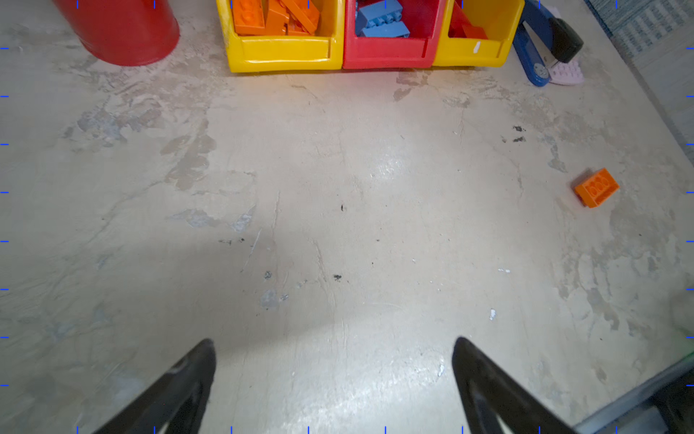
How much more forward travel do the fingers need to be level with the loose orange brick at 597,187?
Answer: about 24 centimeters
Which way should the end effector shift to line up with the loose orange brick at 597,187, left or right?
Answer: right
